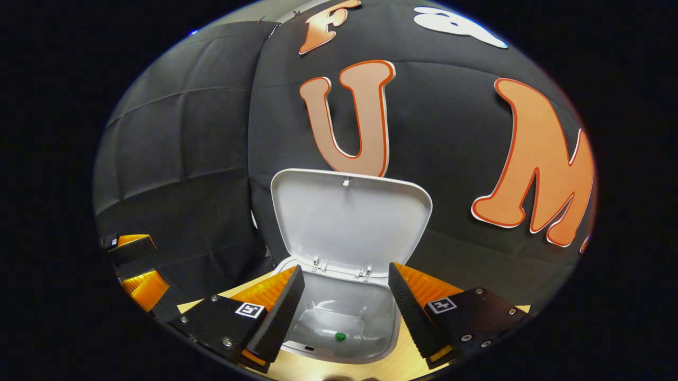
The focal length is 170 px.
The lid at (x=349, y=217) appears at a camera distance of 19.1 centimetres.
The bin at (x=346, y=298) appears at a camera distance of 28.3 centimetres.
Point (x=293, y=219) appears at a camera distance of 20.7 centimetres.
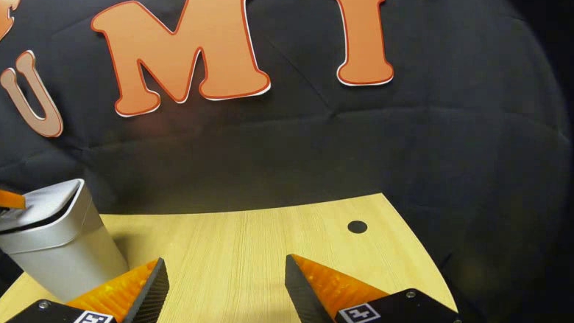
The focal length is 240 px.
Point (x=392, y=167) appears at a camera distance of 66.6 centimetres.
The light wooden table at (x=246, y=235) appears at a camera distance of 57.0 centimetres.
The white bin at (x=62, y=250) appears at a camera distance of 22.4 centimetres.
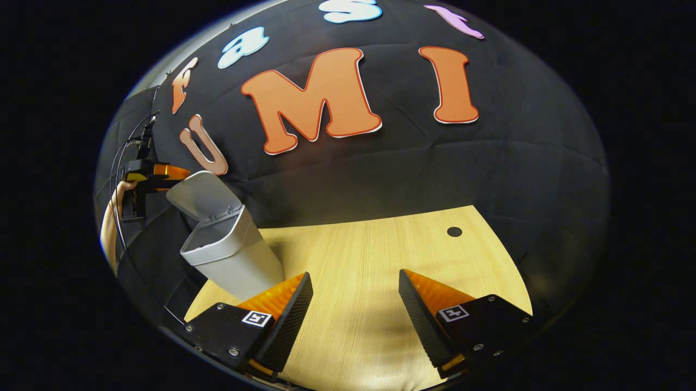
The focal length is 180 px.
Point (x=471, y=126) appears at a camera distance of 39.1 centimetres.
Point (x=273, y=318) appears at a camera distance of 7.0 centimetres.
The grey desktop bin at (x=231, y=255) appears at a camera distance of 31.2 centimetres.
